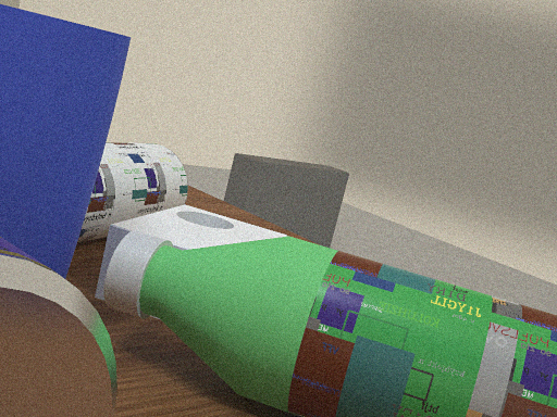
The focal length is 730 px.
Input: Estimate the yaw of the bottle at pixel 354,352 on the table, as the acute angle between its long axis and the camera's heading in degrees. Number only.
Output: 77
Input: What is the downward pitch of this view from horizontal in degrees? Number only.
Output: 10
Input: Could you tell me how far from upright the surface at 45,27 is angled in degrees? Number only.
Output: 1
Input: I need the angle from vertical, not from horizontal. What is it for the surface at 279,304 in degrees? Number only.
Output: 26
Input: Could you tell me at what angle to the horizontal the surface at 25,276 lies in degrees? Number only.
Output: 47
